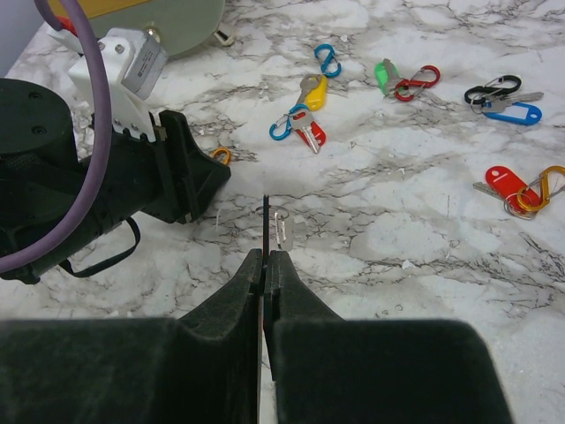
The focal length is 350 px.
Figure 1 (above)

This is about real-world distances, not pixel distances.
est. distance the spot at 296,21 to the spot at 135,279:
37.4 cm
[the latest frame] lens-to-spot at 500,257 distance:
27.7 cm
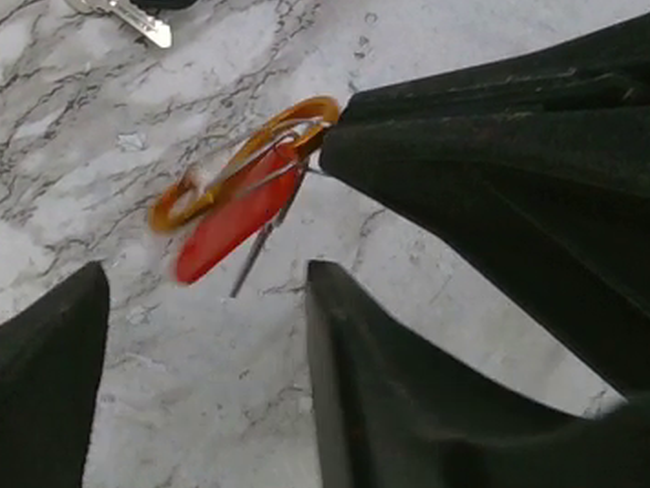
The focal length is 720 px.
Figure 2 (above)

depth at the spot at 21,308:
25.5 cm
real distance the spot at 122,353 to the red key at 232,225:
12.7 cm
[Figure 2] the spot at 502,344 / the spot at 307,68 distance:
14.3 cm
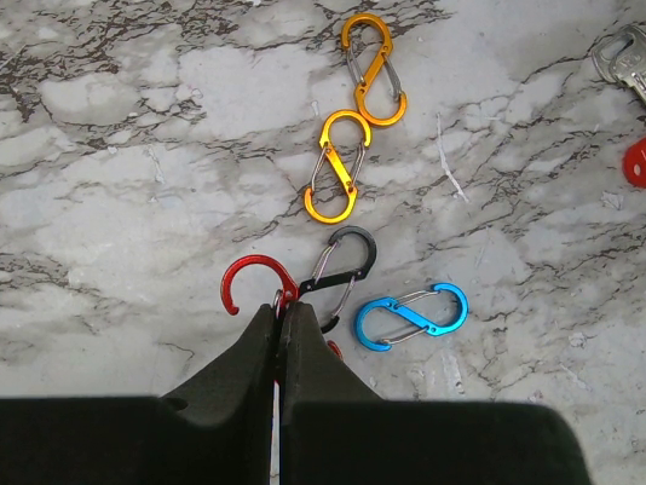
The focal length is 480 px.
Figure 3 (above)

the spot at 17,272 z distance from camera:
19.2 cm
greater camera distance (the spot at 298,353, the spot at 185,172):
the spot at 185,172
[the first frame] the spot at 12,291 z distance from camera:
41.4 cm
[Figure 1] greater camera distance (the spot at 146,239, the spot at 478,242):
the spot at 146,239
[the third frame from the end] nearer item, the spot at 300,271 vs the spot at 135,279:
the spot at 300,271
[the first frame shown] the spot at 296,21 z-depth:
45.0 cm
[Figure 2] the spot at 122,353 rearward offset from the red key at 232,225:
10.5 cm
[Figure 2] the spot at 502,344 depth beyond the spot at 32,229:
5.6 cm
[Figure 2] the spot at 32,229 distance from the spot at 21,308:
2.9 cm
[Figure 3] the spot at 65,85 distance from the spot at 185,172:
6.3 cm
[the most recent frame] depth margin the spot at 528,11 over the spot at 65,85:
3.0 cm
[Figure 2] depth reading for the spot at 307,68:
30.4 cm
